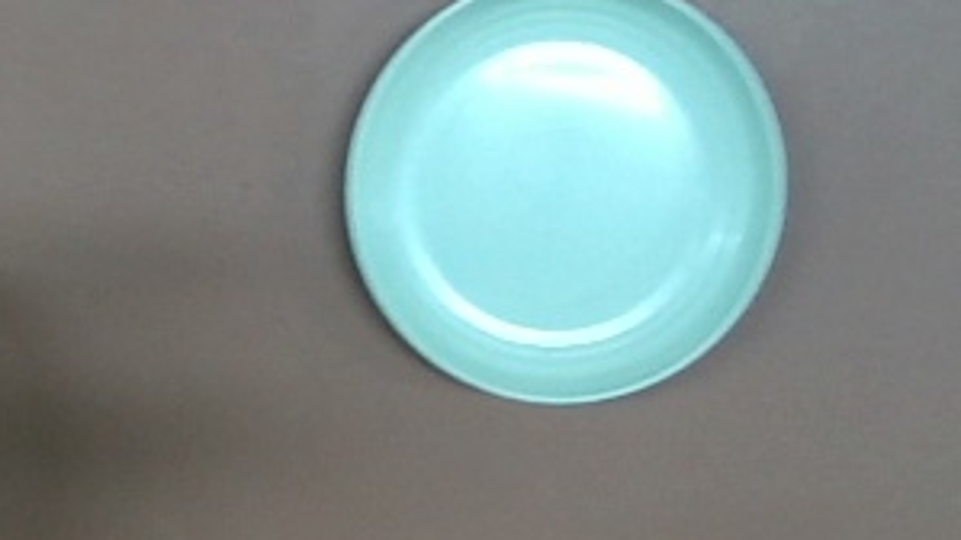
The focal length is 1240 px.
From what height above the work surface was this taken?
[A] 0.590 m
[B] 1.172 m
[A]
